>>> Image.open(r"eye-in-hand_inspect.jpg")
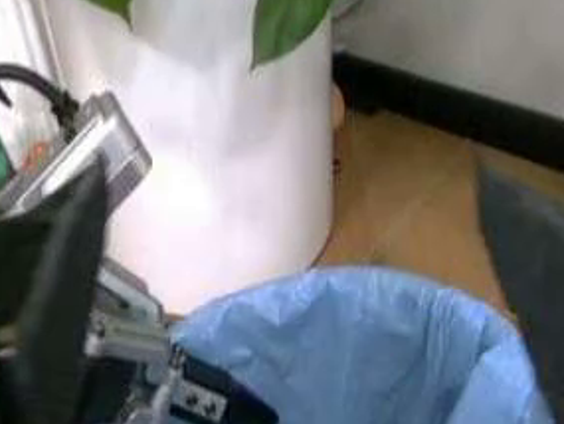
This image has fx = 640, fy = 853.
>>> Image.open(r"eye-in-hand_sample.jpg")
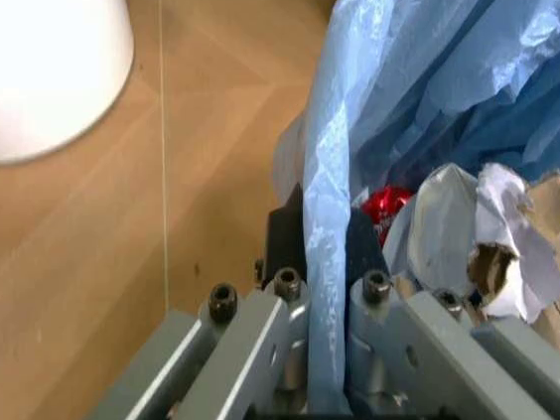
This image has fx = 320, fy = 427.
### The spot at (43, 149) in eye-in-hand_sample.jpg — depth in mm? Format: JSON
{"value_mm": 437}

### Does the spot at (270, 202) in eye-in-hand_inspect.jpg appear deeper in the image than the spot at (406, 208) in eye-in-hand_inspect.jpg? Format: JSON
{"value": false}

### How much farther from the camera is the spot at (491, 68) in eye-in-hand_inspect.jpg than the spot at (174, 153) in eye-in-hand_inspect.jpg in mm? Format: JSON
{"value_mm": 262}

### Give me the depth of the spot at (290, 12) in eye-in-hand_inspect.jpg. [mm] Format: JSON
{"value_mm": 500}

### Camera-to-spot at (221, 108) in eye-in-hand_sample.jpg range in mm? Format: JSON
{"value_mm": 544}

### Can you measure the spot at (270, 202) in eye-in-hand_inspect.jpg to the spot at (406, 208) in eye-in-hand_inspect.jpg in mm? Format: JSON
{"value_mm": 245}

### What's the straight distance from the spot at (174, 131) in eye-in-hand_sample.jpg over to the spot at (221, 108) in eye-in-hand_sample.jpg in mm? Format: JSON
{"value_mm": 83}

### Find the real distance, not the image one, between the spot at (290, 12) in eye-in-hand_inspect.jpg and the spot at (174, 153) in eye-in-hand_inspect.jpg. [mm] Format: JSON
{"value_mm": 238}

